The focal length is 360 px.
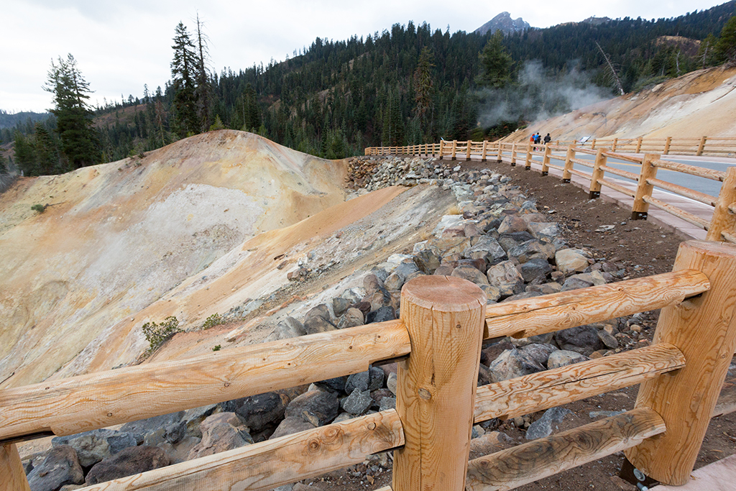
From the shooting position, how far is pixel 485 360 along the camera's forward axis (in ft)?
12.7

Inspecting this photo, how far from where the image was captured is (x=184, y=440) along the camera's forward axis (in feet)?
12.3

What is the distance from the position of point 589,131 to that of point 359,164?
30.9 metres

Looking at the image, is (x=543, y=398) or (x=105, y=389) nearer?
(x=105, y=389)

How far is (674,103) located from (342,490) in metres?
48.8

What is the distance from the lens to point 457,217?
9758mm

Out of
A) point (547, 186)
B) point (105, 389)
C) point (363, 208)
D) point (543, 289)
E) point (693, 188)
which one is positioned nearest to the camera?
point (105, 389)

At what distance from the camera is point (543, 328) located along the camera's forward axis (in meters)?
1.60

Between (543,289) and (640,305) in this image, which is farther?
(543,289)

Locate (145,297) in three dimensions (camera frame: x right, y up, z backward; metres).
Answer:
(-11.59, -2.73, -18.66)

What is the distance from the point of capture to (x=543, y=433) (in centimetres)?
293

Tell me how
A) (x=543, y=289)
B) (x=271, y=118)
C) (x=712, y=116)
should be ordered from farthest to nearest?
1. (x=271, y=118)
2. (x=712, y=116)
3. (x=543, y=289)

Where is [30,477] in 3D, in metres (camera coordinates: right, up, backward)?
(-2.77, -1.91, -2.94)

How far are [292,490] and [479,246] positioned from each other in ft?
17.0

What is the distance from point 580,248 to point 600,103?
6156cm

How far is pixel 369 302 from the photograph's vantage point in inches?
234

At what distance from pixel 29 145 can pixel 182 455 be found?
76565 millimetres

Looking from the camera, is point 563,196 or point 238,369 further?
point 563,196

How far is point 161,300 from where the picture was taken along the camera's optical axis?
15984mm

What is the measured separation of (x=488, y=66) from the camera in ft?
221

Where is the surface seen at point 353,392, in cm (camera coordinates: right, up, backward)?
(-15, -151, -370)

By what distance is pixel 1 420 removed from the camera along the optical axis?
1039 mm

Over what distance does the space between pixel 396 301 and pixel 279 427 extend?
2.92m
